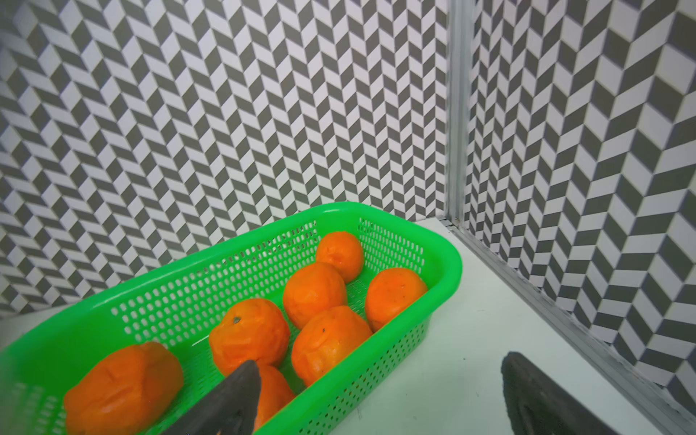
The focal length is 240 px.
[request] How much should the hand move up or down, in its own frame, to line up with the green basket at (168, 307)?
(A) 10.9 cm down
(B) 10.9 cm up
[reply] A
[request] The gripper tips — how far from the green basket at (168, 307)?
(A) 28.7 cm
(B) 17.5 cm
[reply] A
